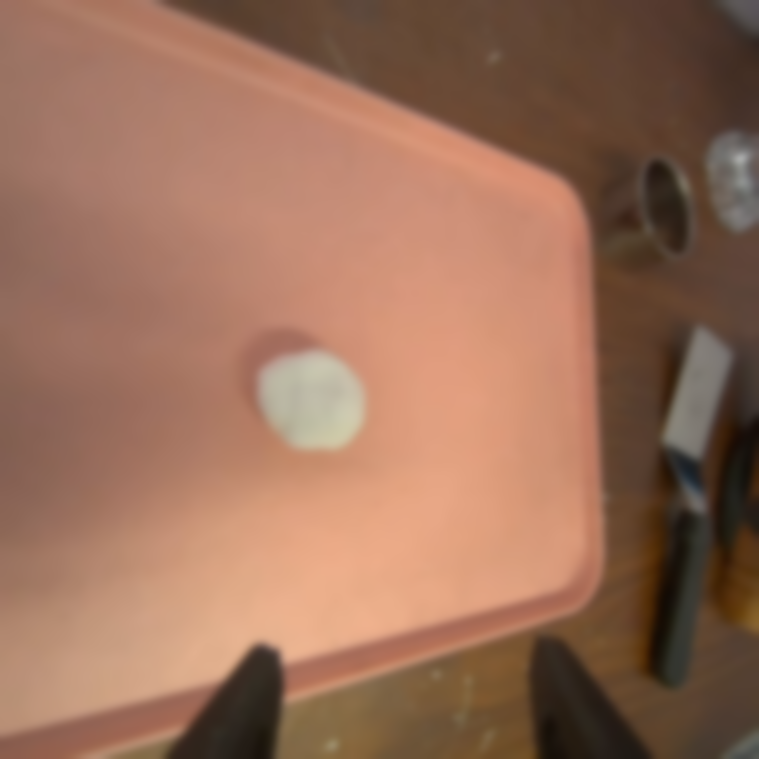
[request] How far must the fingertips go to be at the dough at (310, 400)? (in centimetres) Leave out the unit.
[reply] 11
